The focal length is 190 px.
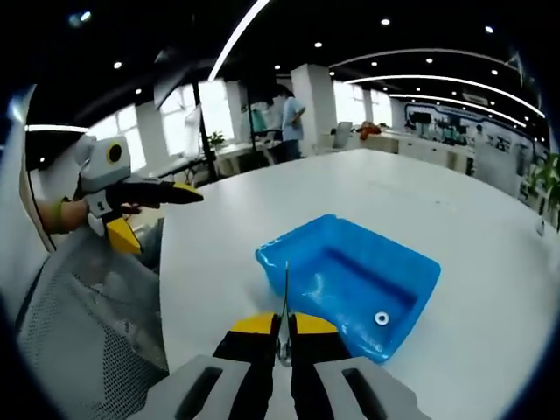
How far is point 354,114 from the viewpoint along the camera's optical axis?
4273mm

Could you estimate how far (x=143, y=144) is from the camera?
2.859m

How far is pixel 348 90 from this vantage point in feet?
12.866

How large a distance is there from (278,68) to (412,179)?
14.201 feet

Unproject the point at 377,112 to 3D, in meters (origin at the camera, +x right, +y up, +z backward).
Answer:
(2.999, 3.485, -4.492)

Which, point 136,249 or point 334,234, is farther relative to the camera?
point 334,234

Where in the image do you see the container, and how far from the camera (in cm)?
[350,276], 21.1 cm

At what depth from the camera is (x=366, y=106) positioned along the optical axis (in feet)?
14.237

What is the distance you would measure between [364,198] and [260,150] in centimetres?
200.4

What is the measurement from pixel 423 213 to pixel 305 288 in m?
0.308

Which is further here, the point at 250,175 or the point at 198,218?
the point at 250,175

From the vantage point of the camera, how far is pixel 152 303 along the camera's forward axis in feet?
0.658

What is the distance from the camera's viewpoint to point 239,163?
259.0 cm

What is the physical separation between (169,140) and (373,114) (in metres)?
5.624

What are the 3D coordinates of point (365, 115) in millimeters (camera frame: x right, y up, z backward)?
(2490, 3242, -4455)

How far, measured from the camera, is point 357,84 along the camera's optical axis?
12.848 ft

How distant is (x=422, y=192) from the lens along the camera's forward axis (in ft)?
1.325

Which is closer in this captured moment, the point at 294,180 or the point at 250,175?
the point at 294,180

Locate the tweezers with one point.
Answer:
(286, 290)
